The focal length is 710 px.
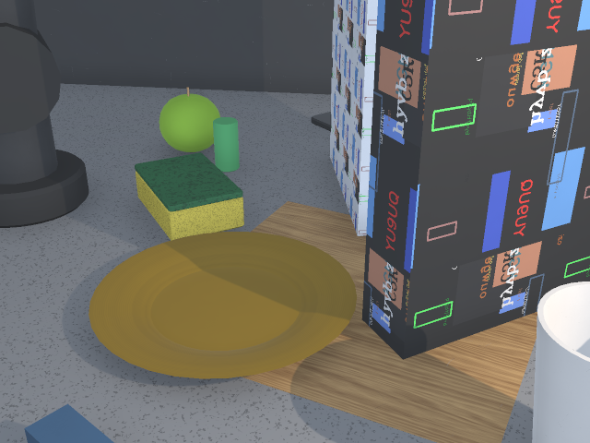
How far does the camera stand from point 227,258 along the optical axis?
2.012ft

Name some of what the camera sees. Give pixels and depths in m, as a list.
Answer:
- sponge (189, 196): 0.656 m
- cylinder (226, 144): 0.784 m
- plate (222, 305): 0.556 m

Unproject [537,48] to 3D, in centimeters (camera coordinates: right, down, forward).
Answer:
(15.2, -10.9, 43.5)

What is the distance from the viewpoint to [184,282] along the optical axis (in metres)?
0.585

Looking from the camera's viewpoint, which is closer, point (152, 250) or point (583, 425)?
point (583, 425)

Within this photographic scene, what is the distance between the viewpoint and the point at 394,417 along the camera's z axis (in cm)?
44.8

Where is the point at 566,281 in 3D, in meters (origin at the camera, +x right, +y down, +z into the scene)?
(0.216, 0.048, 0.552)

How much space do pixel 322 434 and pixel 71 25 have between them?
0.830 m

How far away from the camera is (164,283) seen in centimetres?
58.2

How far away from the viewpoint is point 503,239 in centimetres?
49.6

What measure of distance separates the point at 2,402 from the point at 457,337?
315 millimetres

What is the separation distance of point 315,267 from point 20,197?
288 millimetres

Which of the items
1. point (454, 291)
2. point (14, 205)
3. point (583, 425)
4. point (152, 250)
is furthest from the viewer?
point (14, 205)

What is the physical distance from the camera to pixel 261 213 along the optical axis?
708mm

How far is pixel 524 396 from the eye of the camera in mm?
464

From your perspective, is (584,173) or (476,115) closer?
(476,115)

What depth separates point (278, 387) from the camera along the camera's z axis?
475 mm

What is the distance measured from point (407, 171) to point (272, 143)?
453 mm
